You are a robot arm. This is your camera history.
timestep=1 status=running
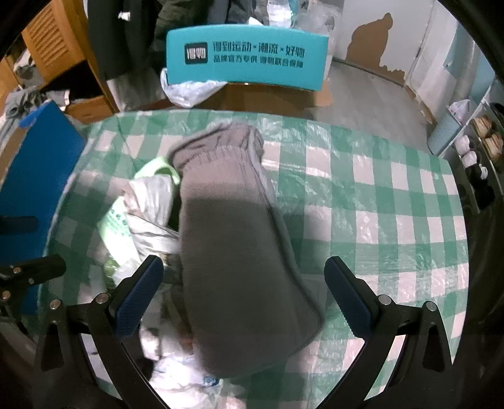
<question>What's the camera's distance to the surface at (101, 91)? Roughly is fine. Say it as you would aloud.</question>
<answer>fifty-five centimetres</answer>
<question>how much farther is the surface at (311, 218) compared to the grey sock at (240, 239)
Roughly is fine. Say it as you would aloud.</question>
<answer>six centimetres</answer>
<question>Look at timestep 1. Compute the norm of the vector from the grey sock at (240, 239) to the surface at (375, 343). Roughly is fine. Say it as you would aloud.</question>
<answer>ten centimetres</answer>
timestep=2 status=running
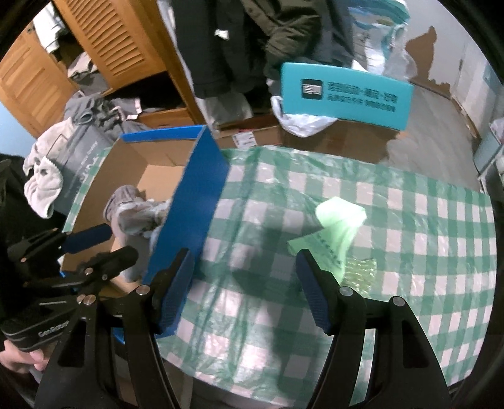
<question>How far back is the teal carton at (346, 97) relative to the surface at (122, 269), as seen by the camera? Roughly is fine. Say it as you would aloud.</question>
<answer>twenty-four centimetres</answer>
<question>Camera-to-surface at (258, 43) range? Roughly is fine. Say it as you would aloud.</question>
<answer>forty-two centimetres</answer>
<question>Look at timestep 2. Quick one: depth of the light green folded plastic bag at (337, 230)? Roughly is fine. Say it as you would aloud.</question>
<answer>twenty-three centimetres</answer>
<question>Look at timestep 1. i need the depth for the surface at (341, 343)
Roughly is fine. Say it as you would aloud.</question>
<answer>thirteen centimetres</answer>
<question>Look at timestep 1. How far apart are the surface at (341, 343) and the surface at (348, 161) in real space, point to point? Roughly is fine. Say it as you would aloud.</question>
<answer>twenty centimetres</answer>
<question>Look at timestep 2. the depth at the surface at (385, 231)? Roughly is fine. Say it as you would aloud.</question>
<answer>twenty-four centimetres</answer>
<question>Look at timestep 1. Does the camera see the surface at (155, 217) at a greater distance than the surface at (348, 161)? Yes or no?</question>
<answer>no</answer>
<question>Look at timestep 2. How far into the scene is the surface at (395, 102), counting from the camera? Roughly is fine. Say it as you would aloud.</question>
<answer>thirty-two centimetres</answer>
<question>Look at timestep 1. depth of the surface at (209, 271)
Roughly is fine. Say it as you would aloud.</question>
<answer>twelve centimetres</answer>
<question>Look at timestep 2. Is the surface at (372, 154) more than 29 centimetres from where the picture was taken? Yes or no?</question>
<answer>yes</answer>
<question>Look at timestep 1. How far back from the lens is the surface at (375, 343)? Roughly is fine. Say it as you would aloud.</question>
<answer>four centimetres</answer>
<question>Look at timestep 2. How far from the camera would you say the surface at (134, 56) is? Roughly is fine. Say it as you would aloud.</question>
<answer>forty-nine centimetres</answer>
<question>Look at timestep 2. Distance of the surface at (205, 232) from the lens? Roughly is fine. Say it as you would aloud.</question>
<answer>thirty centimetres</answer>
